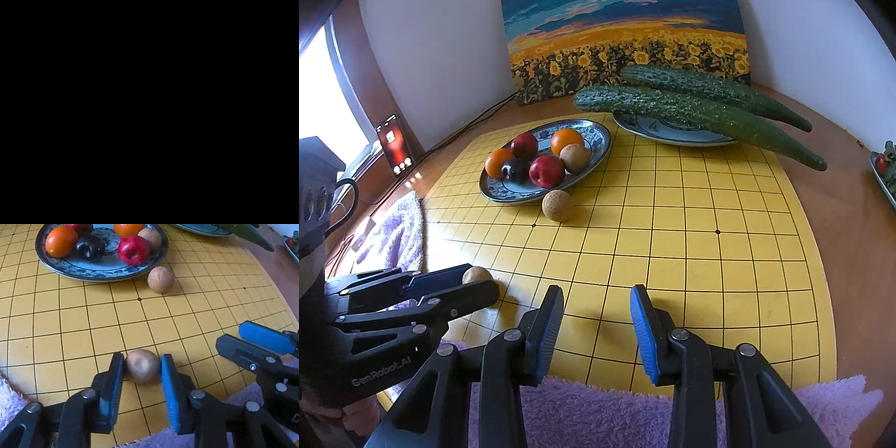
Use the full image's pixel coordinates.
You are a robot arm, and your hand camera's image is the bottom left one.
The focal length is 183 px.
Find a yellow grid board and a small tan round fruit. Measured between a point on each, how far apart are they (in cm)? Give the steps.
Yellow grid board: at (94, 322), depth ≈ 14.3 cm
Small tan round fruit: at (142, 366), depth ≈ 11.0 cm
Difference across the image ≈ 4.5 cm
Depth difference = 14.3 − 11.0 = 3.3 cm
Straight-line distance = √(difference across the image² + depth difference²) = √(4.5² + 3.3²) = 5.6 cm
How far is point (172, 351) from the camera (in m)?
0.142
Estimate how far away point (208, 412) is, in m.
0.064
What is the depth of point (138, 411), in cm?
11.2
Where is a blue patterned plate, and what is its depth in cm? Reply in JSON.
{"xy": [58, 265], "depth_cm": 15.6}
